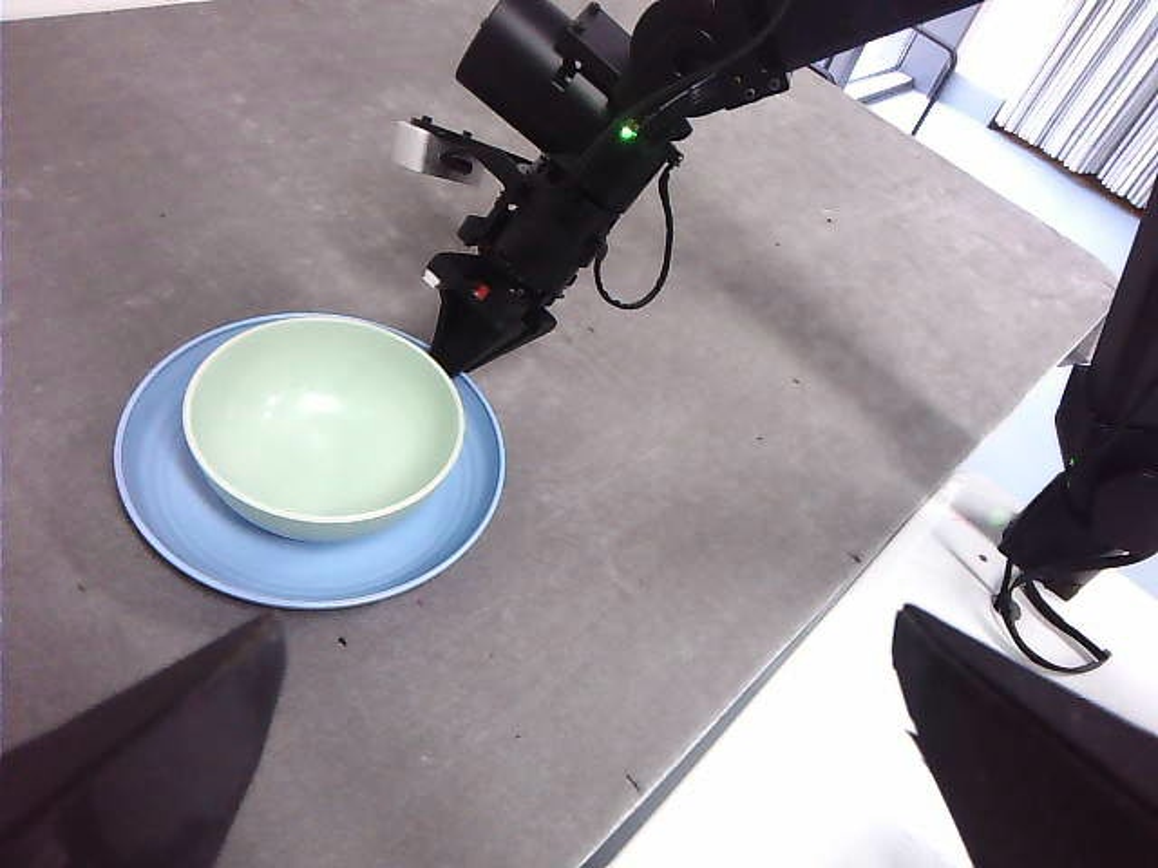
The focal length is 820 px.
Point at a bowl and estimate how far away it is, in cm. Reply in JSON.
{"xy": [322, 424], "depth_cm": 49.2}
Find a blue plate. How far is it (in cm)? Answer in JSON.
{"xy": [203, 537], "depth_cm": 42.2}
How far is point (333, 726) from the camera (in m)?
0.381
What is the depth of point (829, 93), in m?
1.034
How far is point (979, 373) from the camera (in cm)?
71.3
